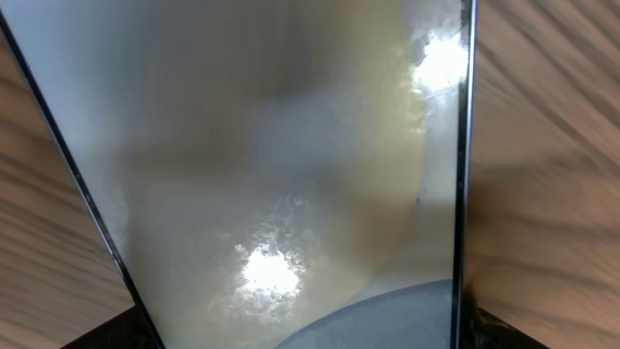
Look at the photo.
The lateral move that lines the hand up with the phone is 0.9 cm left.
